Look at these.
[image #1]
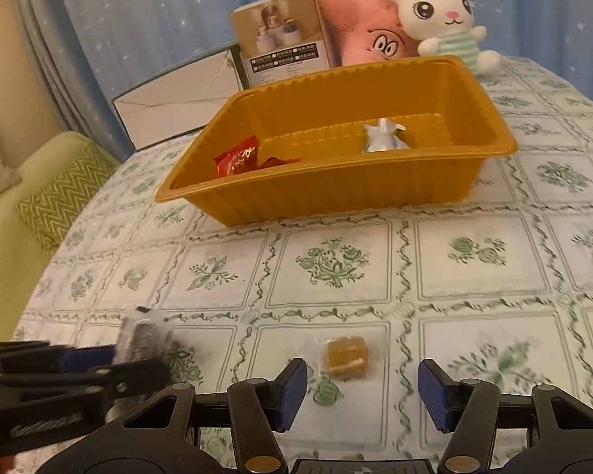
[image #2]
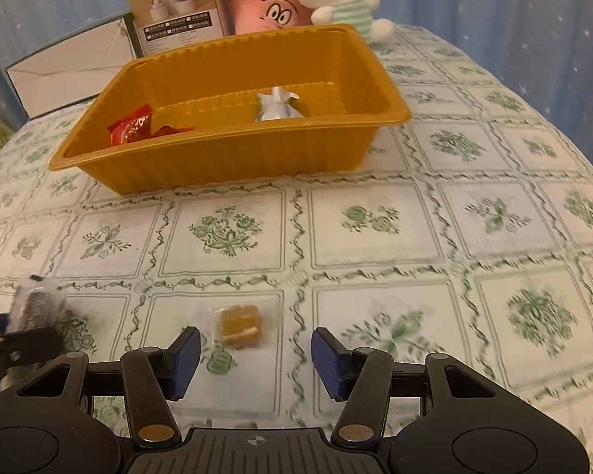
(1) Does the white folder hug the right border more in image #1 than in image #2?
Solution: Yes
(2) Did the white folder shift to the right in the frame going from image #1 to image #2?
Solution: No
